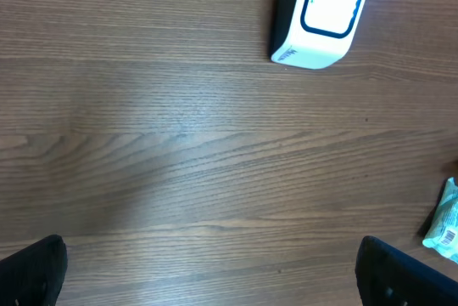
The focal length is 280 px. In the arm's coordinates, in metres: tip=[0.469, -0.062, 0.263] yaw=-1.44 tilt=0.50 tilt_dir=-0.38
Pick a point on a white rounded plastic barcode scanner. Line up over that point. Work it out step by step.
White rounded plastic barcode scanner: pixel (316, 22)
Spot straight below the gripper: (152, 173)
Error right in the picture ≈ 0.185 m
Error up in the picture ≈ 0.184 m
Picture right, in the arm's axes = (cos(yaw), sin(yaw)) = (cos(-1.44), sin(-1.44)) = (0.130, -0.991)
Picture up, in the arm's axes = (-sin(yaw), cos(yaw)) = (0.991, 0.130)
Move = error right × picture right + error up × picture up = 0.185 × (0.130, -0.991) + 0.184 × (0.991, 0.130) = (0.206, -0.159) m
New position = tip + move = (0.469, -0.062) + (0.206, -0.159) = (0.675, -0.221) m
Length of the move = √(0.206² + (-0.159)²) = 0.260 m
Lined up before moving (within 0.02 m)? 0.260 ≥ 0.02, so no
